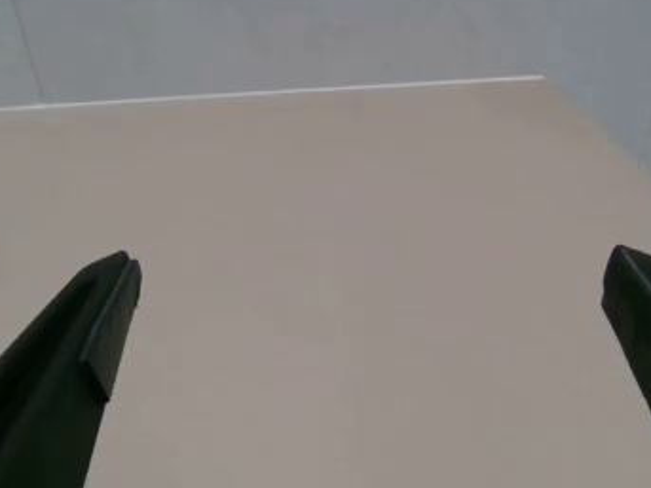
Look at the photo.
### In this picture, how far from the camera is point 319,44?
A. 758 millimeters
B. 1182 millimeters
A

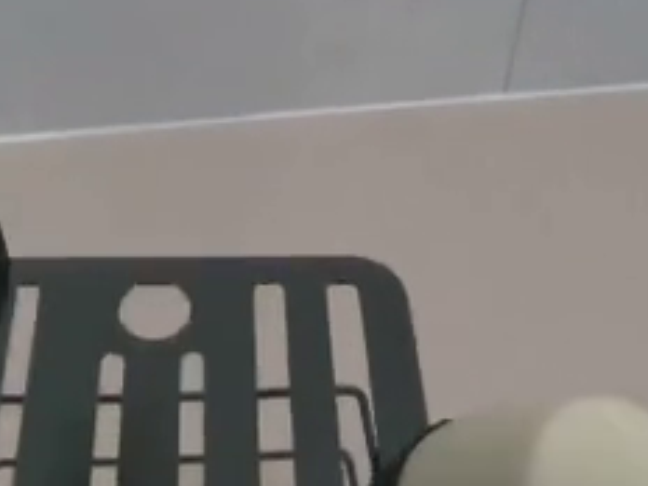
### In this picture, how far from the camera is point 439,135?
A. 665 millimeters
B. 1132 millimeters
A

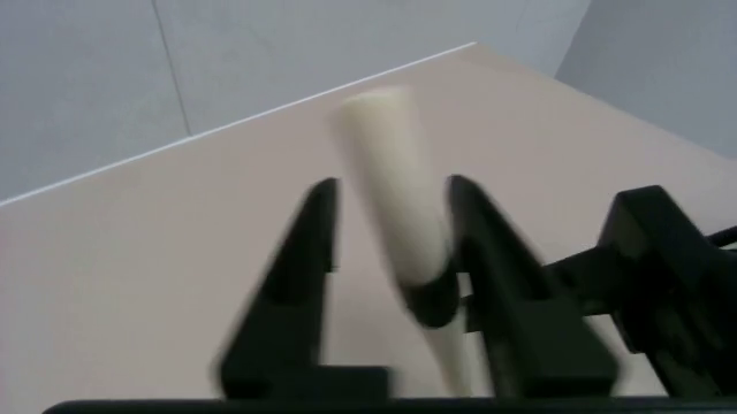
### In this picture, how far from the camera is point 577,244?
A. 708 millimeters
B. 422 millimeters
B

